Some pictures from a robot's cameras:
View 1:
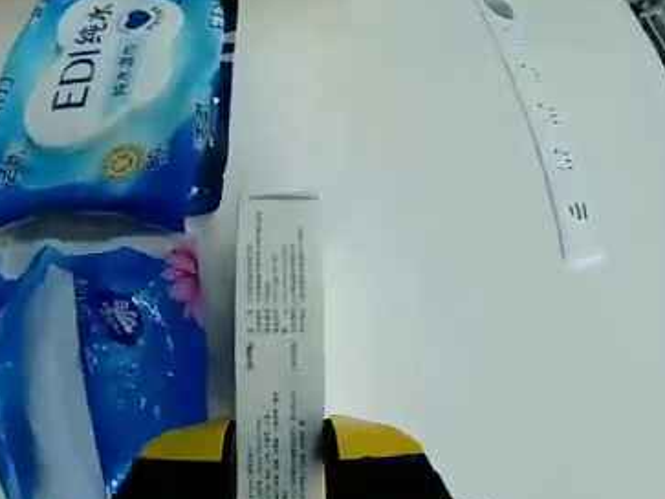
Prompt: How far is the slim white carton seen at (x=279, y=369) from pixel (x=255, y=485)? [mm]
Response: 36 millimeters.

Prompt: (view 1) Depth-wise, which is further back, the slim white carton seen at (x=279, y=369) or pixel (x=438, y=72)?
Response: Pixel (x=438, y=72).

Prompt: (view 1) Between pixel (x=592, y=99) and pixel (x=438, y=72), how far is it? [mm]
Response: 219 millimeters.

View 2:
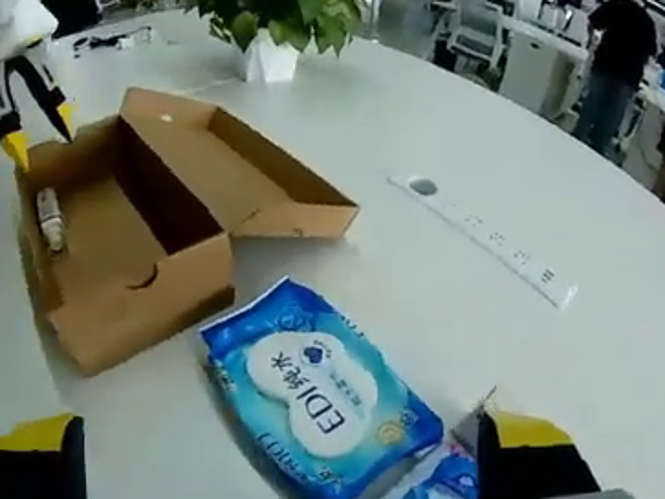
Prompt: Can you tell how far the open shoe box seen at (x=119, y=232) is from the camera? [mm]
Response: 396 millimeters.

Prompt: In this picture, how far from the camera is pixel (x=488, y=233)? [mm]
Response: 475 millimeters.

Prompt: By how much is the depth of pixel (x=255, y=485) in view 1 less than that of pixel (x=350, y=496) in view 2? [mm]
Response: 117 millimeters.

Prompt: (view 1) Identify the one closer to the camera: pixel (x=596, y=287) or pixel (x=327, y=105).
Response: Pixel (x=327, y=105).

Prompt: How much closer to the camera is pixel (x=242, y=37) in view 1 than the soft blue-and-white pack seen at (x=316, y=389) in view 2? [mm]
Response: 57 millimeters.

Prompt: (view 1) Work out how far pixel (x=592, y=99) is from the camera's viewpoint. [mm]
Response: 320 millimeters.

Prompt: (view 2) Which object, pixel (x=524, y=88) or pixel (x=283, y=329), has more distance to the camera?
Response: Pixel (x=524, y=88).

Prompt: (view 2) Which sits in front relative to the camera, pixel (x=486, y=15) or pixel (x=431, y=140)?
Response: Pixel (x=431, y=140).

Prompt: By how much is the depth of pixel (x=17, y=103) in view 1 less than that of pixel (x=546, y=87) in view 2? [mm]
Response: 2288 millimeters.

